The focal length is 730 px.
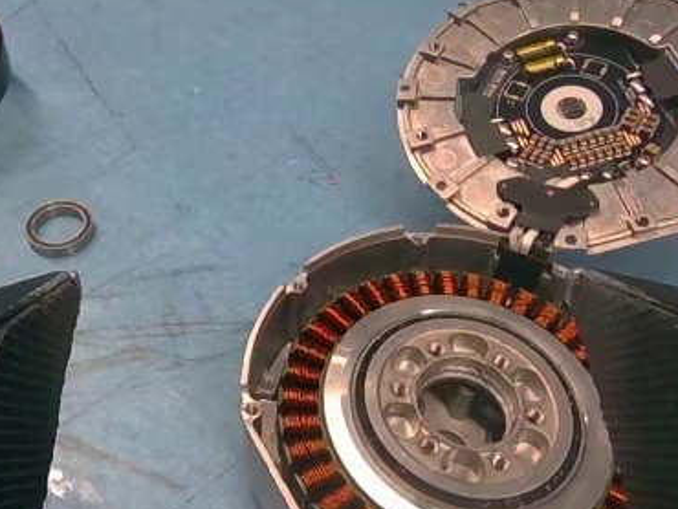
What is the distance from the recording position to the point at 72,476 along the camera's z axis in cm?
16.9

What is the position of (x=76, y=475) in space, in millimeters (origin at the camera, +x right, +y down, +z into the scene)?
(-63, 53, 169)

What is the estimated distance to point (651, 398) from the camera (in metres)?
0.090

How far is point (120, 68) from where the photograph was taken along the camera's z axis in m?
0.273

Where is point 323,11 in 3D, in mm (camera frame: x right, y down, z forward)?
(-7, -105, 309)

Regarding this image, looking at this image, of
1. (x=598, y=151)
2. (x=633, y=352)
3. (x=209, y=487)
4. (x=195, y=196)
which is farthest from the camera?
(x=195, y=196)

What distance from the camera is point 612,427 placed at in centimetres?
9.8

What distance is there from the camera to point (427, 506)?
5.85 inches

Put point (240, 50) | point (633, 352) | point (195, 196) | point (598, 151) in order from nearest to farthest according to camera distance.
point (633, 352) < point (598, 151) < point (195, 196) < point (240, 50)

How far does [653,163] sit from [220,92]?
14.9 centimetres

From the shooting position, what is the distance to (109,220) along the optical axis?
0.223 m

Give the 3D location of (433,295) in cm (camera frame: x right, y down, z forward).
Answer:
(2.2, 1.0, 18.2)

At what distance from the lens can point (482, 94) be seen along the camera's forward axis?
0.214m

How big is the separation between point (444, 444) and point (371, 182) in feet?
0.354

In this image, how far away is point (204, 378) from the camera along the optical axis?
0.190 meters

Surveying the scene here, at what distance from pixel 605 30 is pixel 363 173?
0.083m

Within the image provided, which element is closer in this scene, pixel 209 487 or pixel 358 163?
pixel 209 487

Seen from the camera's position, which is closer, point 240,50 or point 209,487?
point 209,487

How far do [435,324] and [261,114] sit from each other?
121mm

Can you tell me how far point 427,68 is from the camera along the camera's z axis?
0.719 ft

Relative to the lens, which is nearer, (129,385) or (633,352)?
(633,352)

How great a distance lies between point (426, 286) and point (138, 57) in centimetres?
16.3

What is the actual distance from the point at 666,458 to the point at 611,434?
0.040 ft
